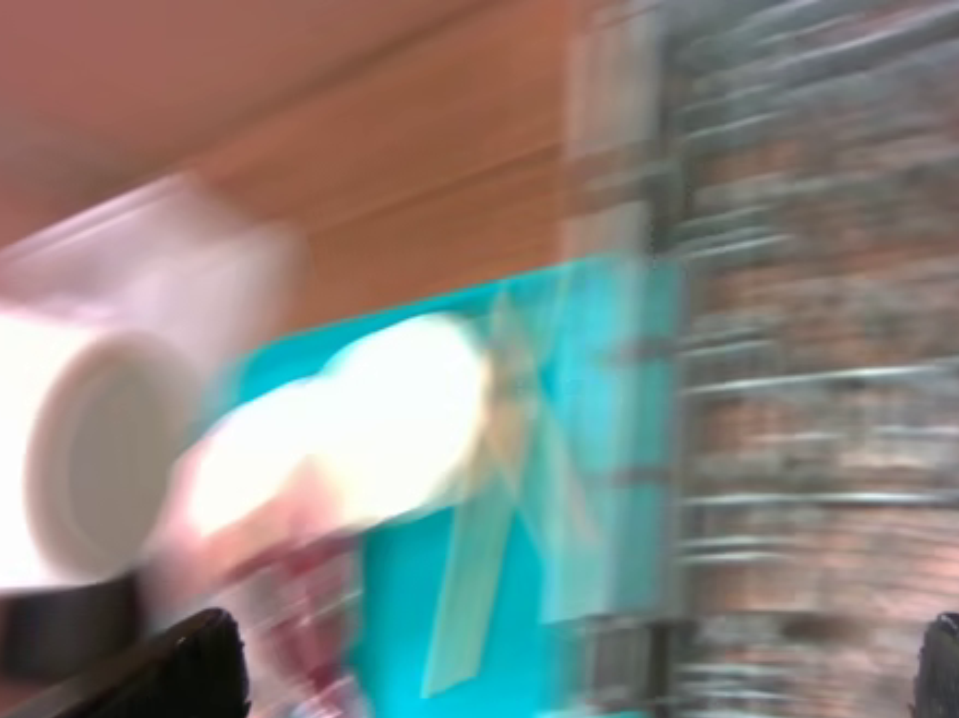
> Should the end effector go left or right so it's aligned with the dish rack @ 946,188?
It's right for the dish rack @ 946,188.
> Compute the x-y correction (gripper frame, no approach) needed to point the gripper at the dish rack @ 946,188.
The gripper should go 0.162 metres to the right and 0.022 metres up.
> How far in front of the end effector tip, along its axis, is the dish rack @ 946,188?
0.253 metres ahead.
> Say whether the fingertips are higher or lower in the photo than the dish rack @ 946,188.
The fingertips are lower in the photo.
